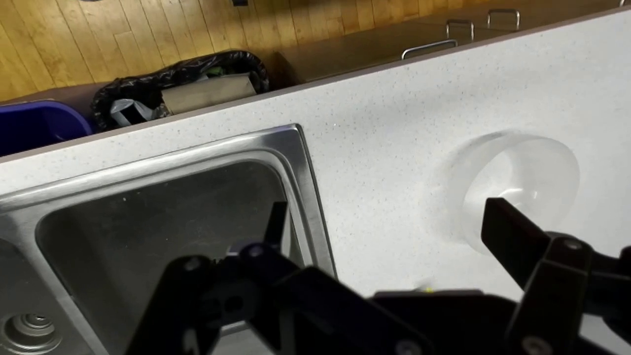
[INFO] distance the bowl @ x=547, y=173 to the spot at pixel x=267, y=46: 0.992 m.
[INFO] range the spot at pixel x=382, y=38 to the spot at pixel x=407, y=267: 0.707 m.
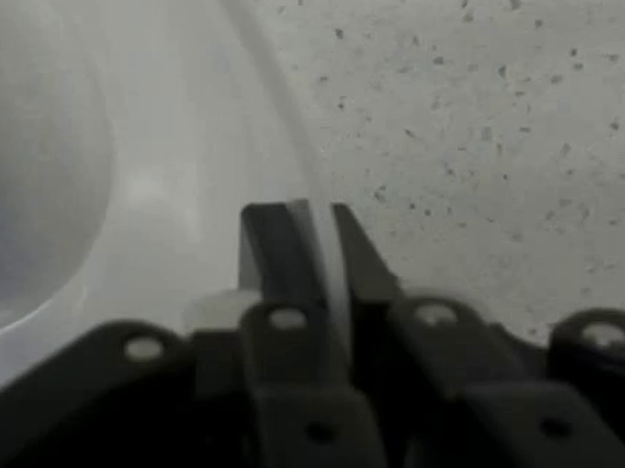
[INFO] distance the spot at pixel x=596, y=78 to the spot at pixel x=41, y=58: 0.163 m.
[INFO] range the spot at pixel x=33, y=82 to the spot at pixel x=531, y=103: 0.151 m.
